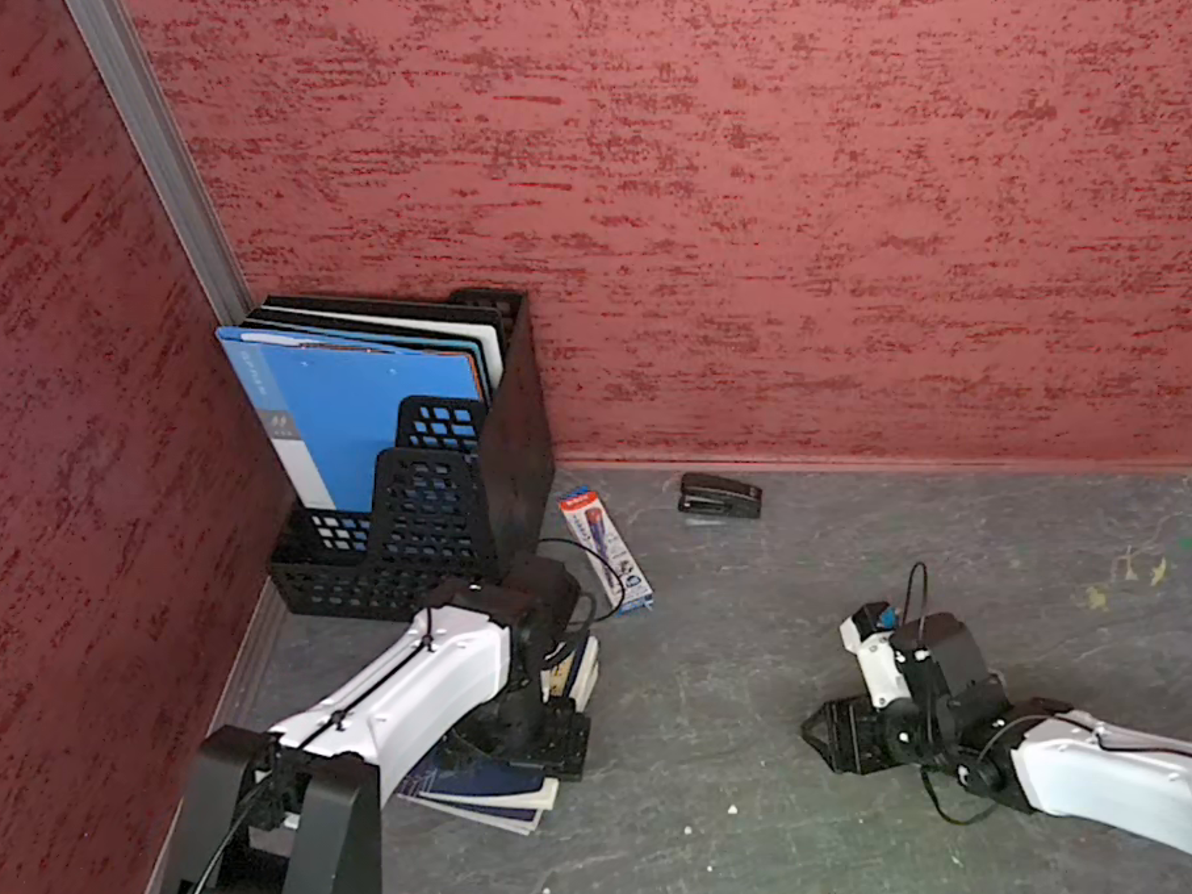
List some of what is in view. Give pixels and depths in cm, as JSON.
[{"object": "dark folders in organizer", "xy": [351, 318], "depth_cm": 92.6}, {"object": "black mesh file organizer", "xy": [468, 483], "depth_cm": 88.2}, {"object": "blue folder in organizer", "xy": [330, 408], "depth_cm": 94.0}]
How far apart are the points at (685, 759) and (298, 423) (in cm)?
52.0
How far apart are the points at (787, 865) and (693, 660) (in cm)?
25.0
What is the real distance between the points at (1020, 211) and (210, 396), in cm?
87.9
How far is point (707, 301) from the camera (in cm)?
106.7
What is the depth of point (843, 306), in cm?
106.9
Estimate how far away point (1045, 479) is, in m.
1.24
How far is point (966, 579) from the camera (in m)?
1.13
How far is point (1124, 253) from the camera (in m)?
1.02
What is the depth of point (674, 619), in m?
1.09
